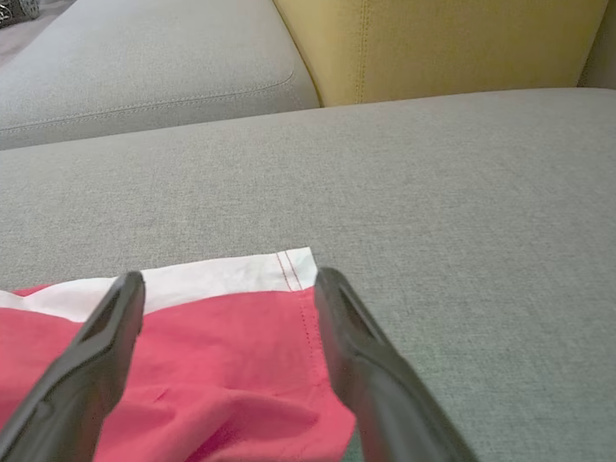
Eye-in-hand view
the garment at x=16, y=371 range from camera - 14.5 cm
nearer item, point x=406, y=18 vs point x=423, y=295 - point x=423, y=295
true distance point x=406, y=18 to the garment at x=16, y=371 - 51.8 cm
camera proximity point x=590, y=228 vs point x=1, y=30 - point x=590, y=228
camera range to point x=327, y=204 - 28.8 cm
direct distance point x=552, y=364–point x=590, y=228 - 10.6 cm
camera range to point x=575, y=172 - 32.2 cm
